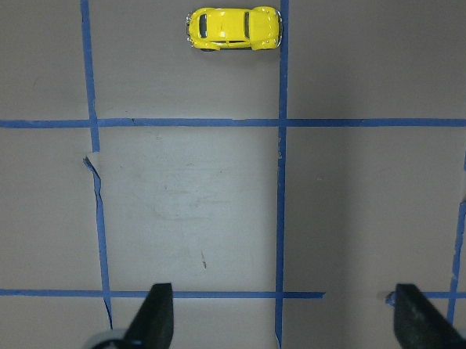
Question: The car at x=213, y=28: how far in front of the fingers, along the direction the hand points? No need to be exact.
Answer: About 28 cm.

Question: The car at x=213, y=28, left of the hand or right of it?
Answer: Left.

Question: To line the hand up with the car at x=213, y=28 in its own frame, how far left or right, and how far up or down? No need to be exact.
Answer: 6 cm left, 18 cm up.

